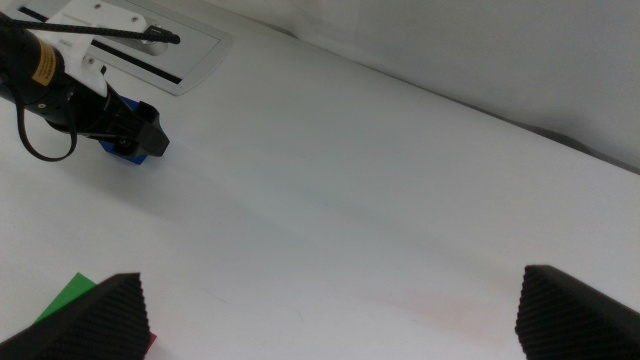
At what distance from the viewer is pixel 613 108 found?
49.9 centimetres

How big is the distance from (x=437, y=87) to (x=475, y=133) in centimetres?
8.1

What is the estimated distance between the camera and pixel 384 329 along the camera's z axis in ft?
1.43

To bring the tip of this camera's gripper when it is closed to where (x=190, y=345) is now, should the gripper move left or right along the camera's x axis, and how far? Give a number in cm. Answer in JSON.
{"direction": "left", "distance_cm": 12.3}

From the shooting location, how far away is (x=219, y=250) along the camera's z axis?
1.562ft

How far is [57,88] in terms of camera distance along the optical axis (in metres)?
0.38

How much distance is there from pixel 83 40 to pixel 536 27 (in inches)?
17.13

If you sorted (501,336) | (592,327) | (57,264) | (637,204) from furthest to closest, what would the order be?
(637,204) > (57,264) > (501,336) > (592,327)

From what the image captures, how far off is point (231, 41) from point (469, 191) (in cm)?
38.0

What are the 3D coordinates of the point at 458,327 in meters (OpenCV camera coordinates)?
(0.140, 0.140, 0.436)

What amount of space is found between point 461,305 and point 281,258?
0.609 feet

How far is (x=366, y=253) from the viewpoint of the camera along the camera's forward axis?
1.556ft

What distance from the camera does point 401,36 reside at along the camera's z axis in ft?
1.80

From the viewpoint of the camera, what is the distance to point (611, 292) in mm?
454

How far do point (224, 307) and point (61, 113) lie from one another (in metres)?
0.23

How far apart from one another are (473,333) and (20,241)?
1.554 feet

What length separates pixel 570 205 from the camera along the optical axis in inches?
19.86

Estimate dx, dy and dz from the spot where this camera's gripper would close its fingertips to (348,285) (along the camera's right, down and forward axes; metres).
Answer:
(0.028, 0.072, 0.338)

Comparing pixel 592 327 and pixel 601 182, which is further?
pixel 601 182

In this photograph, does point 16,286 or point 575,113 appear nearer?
point 16,286

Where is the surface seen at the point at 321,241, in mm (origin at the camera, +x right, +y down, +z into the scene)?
(9, 63, 481)

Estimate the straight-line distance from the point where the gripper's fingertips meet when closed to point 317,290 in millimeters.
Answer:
343

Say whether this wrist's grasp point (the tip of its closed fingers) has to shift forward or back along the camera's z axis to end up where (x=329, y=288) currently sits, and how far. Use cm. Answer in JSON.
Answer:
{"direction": "forward", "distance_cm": 33.6}

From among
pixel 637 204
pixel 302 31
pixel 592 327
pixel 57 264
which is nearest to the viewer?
pixel 592 327

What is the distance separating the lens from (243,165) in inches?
20.92

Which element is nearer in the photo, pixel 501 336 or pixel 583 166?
pixel 501 336

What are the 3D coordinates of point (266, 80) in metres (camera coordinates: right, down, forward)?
(-0.062, -0.135, 0.601)
